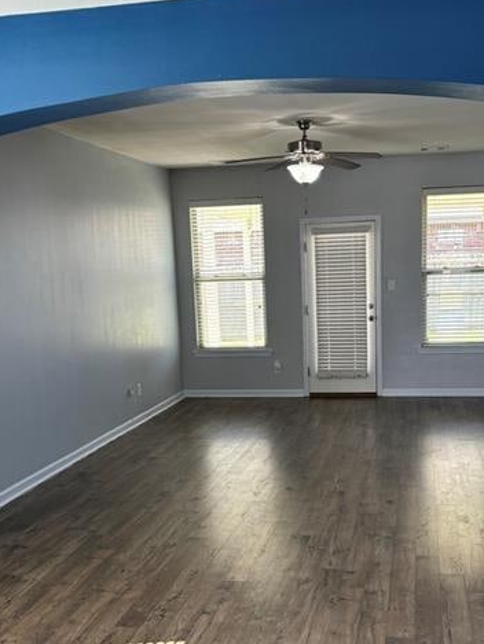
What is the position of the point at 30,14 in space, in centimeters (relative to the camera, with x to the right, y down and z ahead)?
(-85, -124, 318)

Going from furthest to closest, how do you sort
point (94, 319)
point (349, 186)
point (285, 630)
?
point (349, 186)
point (94, 319)
point (285, 630)

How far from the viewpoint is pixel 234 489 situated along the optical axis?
4897mm

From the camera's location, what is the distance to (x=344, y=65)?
2919 millimetres

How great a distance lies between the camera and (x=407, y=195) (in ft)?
25.9

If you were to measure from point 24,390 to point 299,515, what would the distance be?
6.99 ft

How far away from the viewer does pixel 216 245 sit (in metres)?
8.43

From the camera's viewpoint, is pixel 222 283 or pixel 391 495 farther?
pixel 222 283

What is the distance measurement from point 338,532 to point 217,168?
205 inches

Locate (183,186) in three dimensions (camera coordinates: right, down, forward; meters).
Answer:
(-0.64, -1.48, 8.39)

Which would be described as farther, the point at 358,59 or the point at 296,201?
the point at 296,201

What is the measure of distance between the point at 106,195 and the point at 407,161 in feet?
10.5

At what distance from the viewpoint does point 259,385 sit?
8.41 meters

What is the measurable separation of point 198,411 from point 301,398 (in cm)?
120

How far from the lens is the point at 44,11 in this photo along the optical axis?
10.4 ft

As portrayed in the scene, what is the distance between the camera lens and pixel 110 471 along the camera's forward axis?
18.0 ft

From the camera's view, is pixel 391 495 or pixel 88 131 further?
pixel 88 131

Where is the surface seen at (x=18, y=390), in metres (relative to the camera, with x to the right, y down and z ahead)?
(-1.52, 0.47, 5.06)

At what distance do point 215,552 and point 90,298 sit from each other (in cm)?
302

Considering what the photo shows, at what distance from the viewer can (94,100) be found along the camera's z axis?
3157 mm

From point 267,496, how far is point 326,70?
2.73m

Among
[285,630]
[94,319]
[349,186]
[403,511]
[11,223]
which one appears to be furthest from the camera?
[349,186]

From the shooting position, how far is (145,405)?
291 inches
